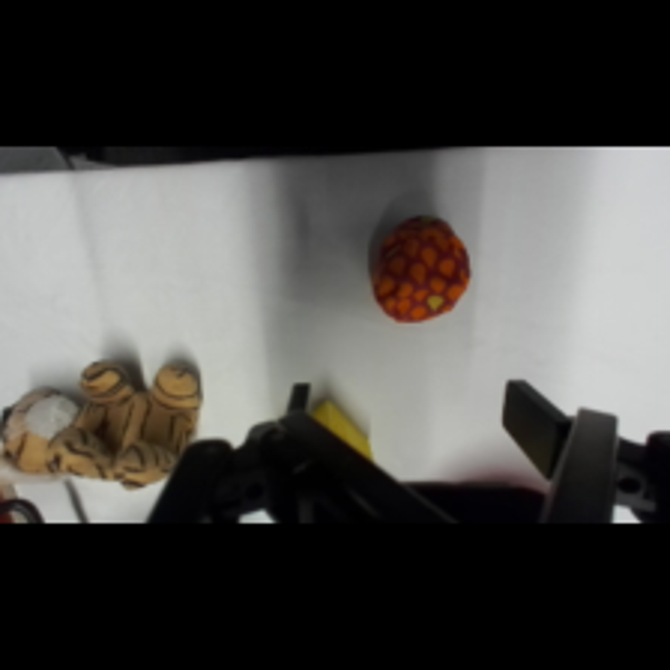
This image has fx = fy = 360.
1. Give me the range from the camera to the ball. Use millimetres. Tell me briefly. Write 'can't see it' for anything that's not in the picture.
Looks like 222 mm.
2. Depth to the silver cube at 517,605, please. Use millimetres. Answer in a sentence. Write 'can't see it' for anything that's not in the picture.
can't see it
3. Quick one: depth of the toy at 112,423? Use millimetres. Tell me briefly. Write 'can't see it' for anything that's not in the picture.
Depth: 257 mm.
